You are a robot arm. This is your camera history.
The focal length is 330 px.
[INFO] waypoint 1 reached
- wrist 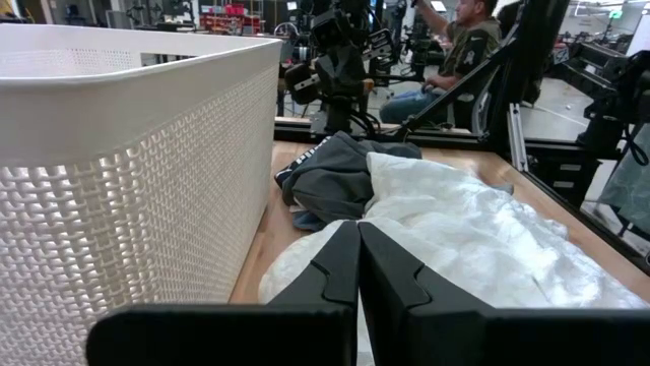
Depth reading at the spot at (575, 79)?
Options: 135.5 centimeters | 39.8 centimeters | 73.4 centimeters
73.4 centimeters

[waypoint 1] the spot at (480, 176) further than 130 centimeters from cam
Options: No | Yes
No

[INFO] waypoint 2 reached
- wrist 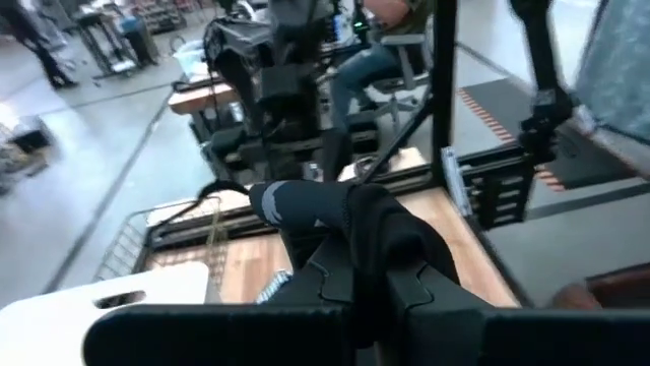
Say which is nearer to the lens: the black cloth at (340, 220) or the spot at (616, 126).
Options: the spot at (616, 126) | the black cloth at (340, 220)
the black cloth at (340, 220)

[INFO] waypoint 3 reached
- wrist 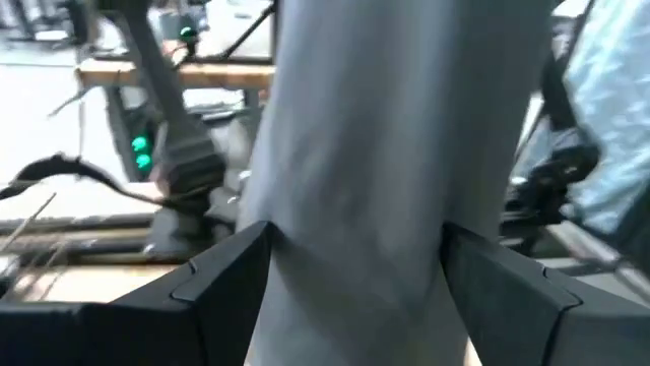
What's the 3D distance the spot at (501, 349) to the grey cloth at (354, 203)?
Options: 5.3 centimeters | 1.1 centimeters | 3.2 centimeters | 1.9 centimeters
5.3 centimeters

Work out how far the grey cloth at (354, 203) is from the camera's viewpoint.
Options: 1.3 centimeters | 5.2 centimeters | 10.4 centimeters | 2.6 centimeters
10.4 centimeters

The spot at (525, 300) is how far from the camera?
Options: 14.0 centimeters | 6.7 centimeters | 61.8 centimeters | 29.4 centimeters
6.7 centimeters

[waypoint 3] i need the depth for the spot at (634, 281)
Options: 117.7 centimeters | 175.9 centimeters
175.9 centimeters

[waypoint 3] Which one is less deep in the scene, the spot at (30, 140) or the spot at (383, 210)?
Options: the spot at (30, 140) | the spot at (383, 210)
the spot at (383, 210)

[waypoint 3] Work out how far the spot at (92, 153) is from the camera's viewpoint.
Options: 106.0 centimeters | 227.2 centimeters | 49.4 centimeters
227.2 centimeters

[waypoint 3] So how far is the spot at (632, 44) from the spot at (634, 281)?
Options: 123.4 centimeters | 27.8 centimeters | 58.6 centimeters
123.4 centimeters

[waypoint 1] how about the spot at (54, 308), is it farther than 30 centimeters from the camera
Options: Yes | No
No

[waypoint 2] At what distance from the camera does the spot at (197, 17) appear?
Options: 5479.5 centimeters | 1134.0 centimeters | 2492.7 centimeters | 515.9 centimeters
515.9 centimeters

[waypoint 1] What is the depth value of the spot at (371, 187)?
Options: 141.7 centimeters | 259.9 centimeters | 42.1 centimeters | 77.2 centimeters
42.1 centimeters

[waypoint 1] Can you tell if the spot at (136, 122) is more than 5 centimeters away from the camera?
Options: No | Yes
Yes

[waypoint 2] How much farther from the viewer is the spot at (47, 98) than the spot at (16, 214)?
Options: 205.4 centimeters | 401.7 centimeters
205.4 centimeters

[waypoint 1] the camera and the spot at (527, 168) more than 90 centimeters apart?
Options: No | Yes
No

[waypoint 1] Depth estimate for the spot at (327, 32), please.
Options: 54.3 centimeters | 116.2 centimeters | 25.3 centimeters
54.3 centimeters

